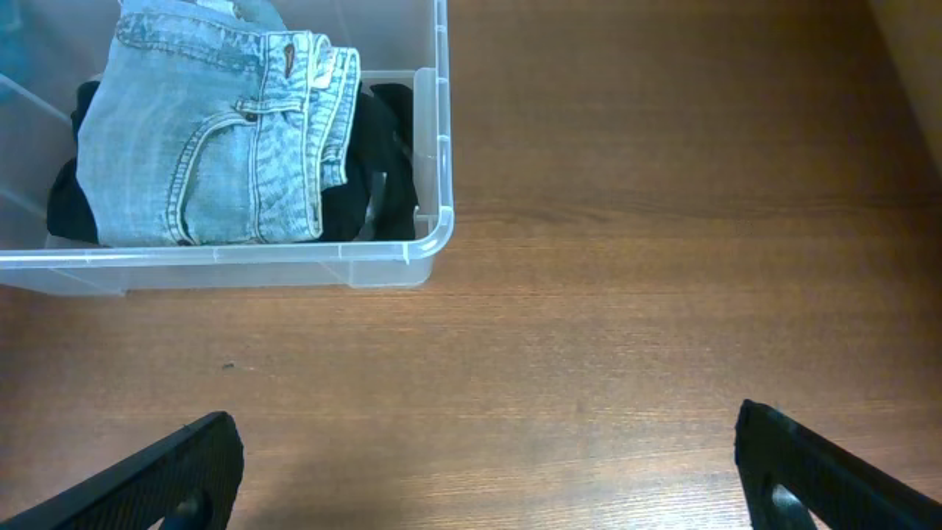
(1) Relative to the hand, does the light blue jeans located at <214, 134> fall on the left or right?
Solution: left
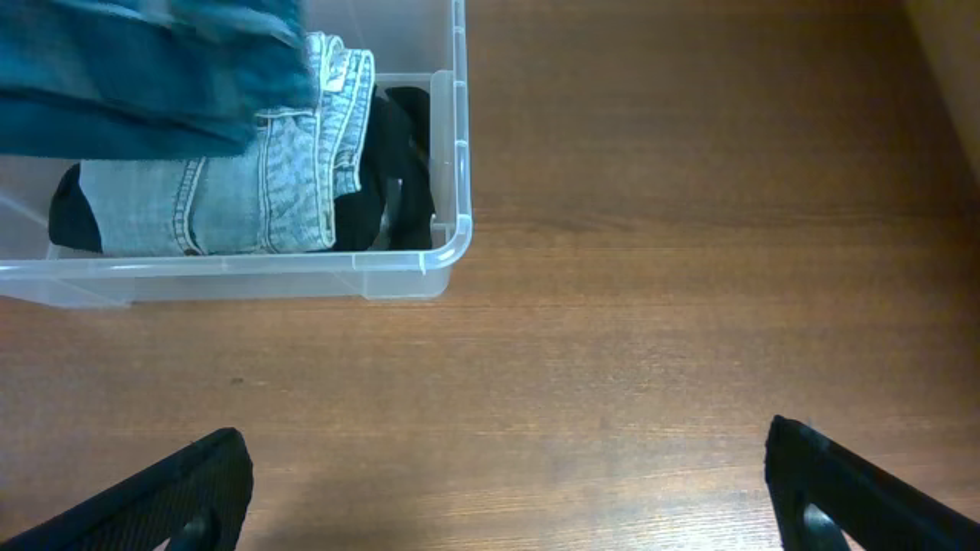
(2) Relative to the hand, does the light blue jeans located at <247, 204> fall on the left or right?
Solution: left
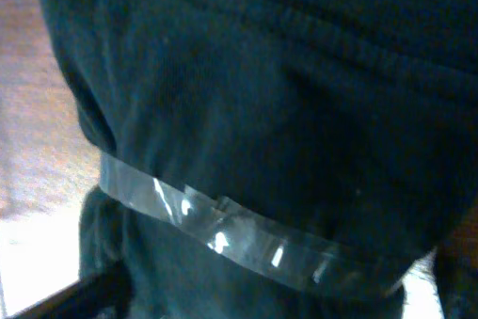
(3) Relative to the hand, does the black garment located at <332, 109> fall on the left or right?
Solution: right
